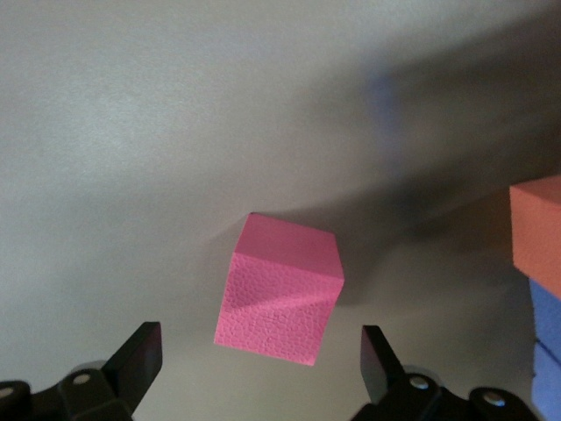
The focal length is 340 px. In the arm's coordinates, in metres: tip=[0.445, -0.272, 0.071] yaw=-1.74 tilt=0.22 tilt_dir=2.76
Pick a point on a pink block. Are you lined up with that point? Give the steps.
Pink block: at (285, 275)
Where the gripper would land: (266, 316)
Gap right in the picture ≈ 0.011 m
Gap up in the picture ≈ 0.025 m
Picture right, in the arm's axes = (cos(yaw), sin(yaw)) = (cos(-1.74), sin(-1.74)) = (-0.168, -0.986)
Picture up, in the arm's axes = (-sin(yaw), cos(yaw)) = (0.986, -0.168)
Move = gap right × picture right + gap up × picture up = 0.011 × (-0.168, -0.986) + 0.025 × (0.986, -0.168) = (0.023, -0.015) m
New position = tip + move = (0.445, -0.272) + (0.023, -0.015) = (0.468, -0.287) m
Distance to move = √(0.023² + (-0.015)²) = 0.027 m
Lined up (within 0.02 m)? 0.027 ≥ 0.02, so no
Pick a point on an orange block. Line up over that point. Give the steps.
Orange block: at (535, 199)
Where the gripper would land: (266, 316)
Gap right in the picture ≈ 0.155 m
Gap up in the picture ≈ 0.056 m
Picture right, in the arm's axes = (cos(yaw), sin(yaw)) = (cos(-1.74), sin(-1.74)) = (-0.168, -0.986)
Picture up, in the arm's axes = (-sin(yaw), cos(yaw)) = (0.986, -0.168)
Move = gap right × picture right + gap up × picture up = 0.155 × (-0.168, -0.986) + 0.056 × (0.986, -0.168) = (0.029, -0.162) m
New position = tip + move = (0.445, -0.272) + (0.029, -0.162) = (0.474, -0.434) m
Distance to move = √(0.029² + (-0.162)²) = 0.165 m
Lined up to begin with (within 0.02 m)? 0.165 ≥ 0.02, so no
